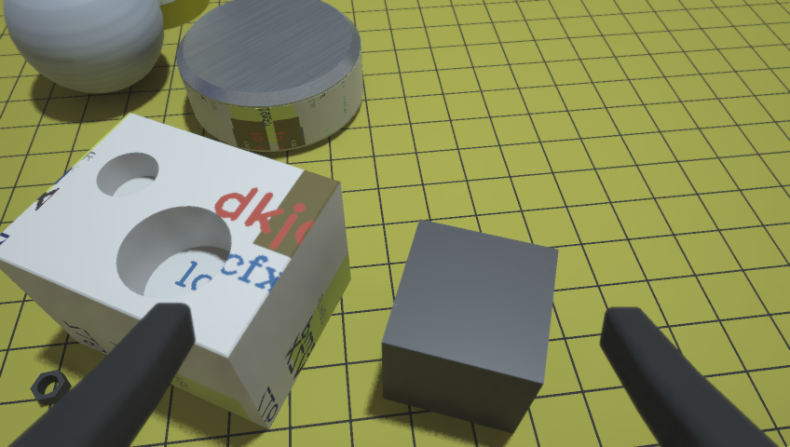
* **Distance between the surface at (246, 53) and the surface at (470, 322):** 164 millimetres
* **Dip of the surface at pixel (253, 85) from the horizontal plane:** 0°
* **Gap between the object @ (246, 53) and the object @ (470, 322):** 88 millimetres
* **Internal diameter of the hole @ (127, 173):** 19 millimetres
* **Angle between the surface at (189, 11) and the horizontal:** 90°
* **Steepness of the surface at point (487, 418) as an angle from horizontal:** 90°
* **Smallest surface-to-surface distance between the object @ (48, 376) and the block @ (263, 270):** 12 millimetres
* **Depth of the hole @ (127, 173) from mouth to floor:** 11 millimetres
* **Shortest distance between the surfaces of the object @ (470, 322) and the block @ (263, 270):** 25 millimetres
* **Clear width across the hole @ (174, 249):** 31 millimetres
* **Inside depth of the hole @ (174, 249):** 21 millimetres
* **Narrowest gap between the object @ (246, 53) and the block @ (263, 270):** 41 millimetres
